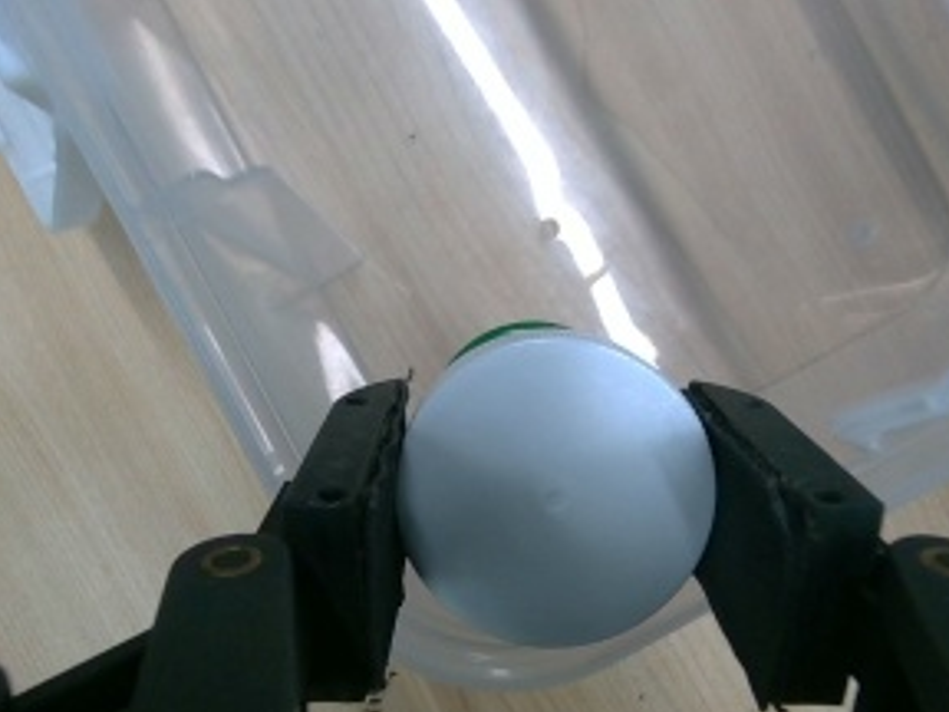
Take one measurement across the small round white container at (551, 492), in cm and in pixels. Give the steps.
Actual span: about 3.8 cm
Edges: (556, 331), (556, 647)
Span in pixels = 647 - 331 = 316 px
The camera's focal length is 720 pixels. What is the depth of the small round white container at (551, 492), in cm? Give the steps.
Distance = focal length * actual span / span in pixels = 720 * 3.8 / 316 = 8.7 cm
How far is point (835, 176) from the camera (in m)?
0.210
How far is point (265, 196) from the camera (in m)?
0.213
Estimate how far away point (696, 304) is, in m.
0.211
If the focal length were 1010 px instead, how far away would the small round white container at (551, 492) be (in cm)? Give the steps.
Distance = focal length * actual span / span in pixels = 1010 * 3.8 / 316 = 12.1 cm
